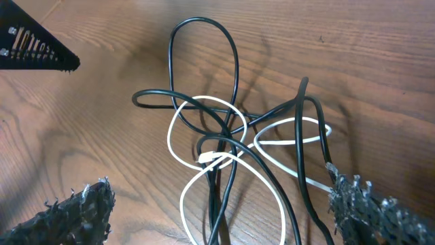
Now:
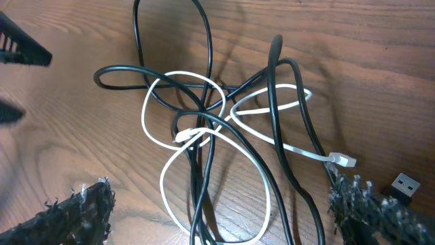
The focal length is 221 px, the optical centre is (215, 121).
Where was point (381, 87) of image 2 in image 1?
[398, 129]
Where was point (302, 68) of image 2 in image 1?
[323, 104]
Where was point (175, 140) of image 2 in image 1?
[198, 161]
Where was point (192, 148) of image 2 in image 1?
[212, 169]
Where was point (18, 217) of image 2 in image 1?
hidden
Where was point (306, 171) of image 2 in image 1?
[322, 203]
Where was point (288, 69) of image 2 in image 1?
[309, 104]
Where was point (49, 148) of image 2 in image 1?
[72, 154]
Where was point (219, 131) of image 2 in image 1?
[240, 157]
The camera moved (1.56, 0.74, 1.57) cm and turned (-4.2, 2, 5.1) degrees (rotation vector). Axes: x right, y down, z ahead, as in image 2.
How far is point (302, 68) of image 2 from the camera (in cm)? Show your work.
Same point in image 1: (323, 104)
Lens distortion: small
With the camera's turn undone = (323, 104) rotated by (4.2, -2, -5.1) degrees = (312, 79)
Disparity in y = 79 − 68 = 11 px
Pixels from centre = 79 − 121 = -42 px
Depth = (focal length × move down − pixels from centre × move ahead) / disparity = (221 × 0.74 − (-42) × 1.57) / 11 = (163.54 − (-65.94)) / 11 = 229.48 / 11 = 20.9 cm
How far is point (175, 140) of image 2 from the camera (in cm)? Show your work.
Same point in image 1: (198, 161)
Lens distortion: small
With the camera's turn undone = (198, 161) rotated by (4.2, -2, -5.1) degrees = (193, 146)
Disparity in x = 193 − 175 = 18 px
Pixels from centre = 193 − 215 = -22 px
Depth = (focal length × move right − pixels from centre × move ahead) / disparity = (221 × 1.56 − (-22) × 1.57) / 18 = (344.76 − (-34.54)) / 18 = 379.3 / 18 = 21.1 cm
